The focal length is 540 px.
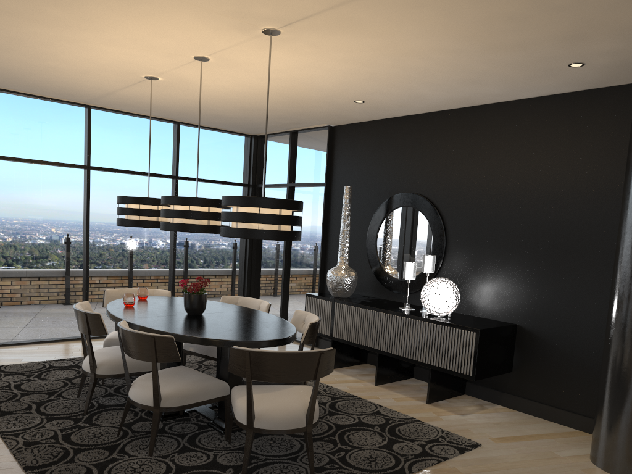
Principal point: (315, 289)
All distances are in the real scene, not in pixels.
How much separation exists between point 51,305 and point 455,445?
188 inches

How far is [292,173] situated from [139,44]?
3.42 m

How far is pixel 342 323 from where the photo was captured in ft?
18.6

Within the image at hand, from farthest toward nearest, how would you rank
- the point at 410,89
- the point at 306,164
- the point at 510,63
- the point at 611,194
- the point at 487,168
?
the point at 306,164 → the point at 487,168 → the point at 410,89 → the point at 611,194 → the point at 510,63

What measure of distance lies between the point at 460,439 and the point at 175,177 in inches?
191

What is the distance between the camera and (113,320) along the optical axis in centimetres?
407

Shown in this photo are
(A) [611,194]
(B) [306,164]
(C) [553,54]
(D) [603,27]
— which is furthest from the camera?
(B) [306,164]

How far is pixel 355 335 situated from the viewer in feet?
18.2

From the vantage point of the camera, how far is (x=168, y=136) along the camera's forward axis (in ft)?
22.7

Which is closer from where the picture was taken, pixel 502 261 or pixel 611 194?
pixel 611 194

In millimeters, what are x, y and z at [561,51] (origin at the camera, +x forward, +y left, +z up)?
(3514, -1583, 1533)

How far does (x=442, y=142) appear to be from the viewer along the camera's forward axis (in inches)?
213

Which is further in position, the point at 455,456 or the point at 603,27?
the point at 455,456

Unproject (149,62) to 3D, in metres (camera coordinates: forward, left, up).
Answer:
(4.34, 1.33, 1.81)

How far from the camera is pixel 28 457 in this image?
10.9ft

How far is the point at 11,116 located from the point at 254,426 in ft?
15.3

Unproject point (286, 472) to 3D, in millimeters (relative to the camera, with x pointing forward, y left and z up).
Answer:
(3337, 180, -1122)

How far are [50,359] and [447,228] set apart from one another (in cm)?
424

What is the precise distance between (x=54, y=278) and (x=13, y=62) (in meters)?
2.49

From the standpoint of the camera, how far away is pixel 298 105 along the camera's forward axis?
5.59 metres

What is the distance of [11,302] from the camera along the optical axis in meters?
6.02

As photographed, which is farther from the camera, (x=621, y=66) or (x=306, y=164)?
(x=306, y=164)

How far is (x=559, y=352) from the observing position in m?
4.57
